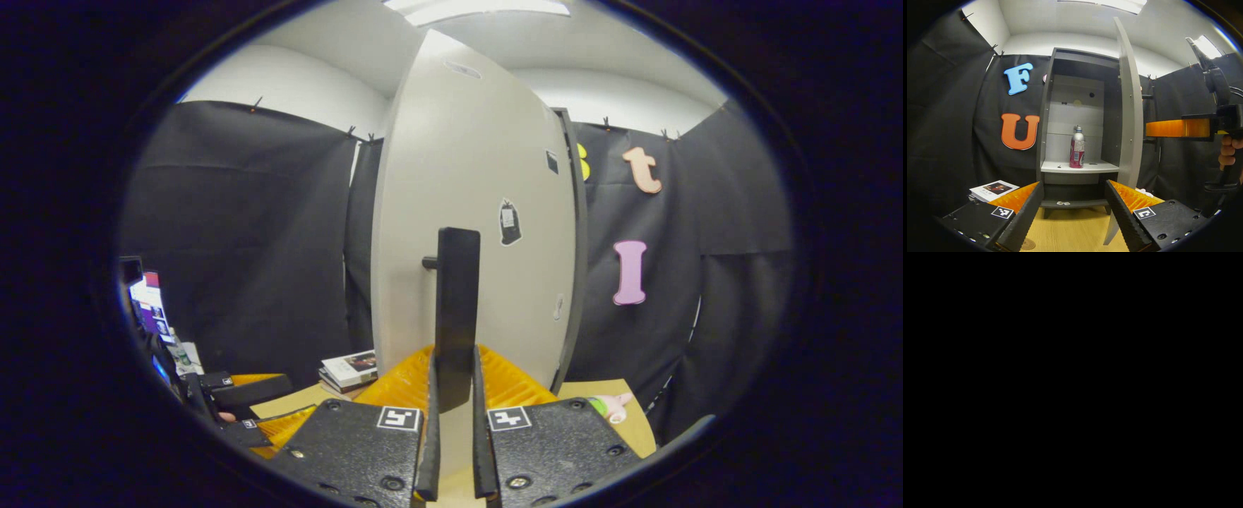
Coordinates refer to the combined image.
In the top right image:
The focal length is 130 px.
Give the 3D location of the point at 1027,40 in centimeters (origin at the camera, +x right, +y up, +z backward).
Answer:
(-61.0, 123.2, -115.8)

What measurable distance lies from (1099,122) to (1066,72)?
0.408 meters

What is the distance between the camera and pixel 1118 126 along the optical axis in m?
0.561

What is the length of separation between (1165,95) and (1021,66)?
1342 millimetres

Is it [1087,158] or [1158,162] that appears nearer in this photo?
[1087,158]

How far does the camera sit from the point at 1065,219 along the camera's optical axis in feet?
1.519

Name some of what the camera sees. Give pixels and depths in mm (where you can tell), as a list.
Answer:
- bottle (1077, 148): 494 mm
- desk (1067, 236)
- coaster (1027, 244)
- open cabinet (1079, 115): 754 mm

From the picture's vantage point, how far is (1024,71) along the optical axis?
948 millimetres

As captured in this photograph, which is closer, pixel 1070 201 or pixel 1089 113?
pixel 1070 201

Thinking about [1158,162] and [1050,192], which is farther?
[1158,162]

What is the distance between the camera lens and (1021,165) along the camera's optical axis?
78.4 centimetres

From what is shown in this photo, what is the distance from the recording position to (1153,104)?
105.1 cm

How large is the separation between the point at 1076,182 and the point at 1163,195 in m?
0.991

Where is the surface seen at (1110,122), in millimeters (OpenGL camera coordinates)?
(190, 19, -657)

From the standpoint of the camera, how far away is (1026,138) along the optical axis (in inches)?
32.70

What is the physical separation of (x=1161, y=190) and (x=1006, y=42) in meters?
2.663

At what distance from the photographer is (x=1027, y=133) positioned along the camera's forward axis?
2.758 ft

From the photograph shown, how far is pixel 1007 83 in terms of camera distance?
89.0cm
